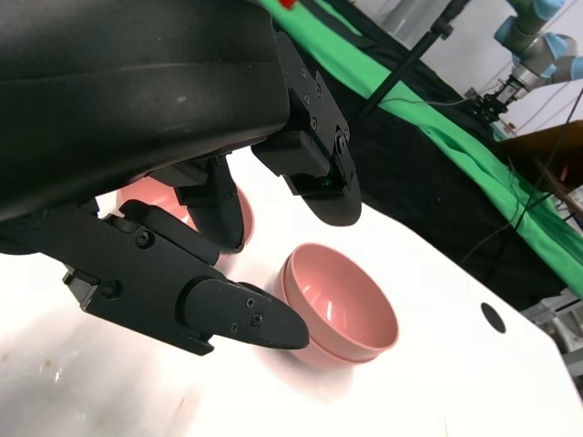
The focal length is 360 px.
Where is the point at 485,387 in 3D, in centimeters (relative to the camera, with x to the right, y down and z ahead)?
(25.6, 22.8, 48.3)

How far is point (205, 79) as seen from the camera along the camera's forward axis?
6.9cm

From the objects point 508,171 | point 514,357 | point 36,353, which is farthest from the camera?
point 508,171

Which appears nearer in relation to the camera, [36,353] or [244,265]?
[36,353]

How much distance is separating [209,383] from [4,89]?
0.866 feet

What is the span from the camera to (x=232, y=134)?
0.08 metres

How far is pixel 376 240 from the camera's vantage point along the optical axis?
21.98 inches

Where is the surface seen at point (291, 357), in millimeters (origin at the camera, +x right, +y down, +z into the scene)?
(-5, 126, 328)

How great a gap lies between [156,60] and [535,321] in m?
1.23

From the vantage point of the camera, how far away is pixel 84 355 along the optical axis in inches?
9.22

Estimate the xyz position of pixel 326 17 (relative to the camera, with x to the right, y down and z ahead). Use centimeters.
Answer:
(7.7, -51.4, 91.5)

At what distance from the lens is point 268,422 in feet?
0.91

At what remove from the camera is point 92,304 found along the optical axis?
78 millimetres

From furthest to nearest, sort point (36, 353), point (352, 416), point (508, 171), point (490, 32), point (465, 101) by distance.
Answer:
point (490, 32), point (465, 101), point (508, 171), point (352, 416), point (36, 353)

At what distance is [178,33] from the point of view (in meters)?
0.07

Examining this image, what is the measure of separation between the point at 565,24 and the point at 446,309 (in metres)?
1.78

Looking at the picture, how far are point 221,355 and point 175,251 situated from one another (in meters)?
0.22

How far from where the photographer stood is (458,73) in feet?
5.91

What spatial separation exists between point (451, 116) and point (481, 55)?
100.5 centimetres

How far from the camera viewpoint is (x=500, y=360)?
0.55m

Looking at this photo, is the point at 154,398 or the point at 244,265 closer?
the point at 154,398

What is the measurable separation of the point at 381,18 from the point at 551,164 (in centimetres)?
93.8
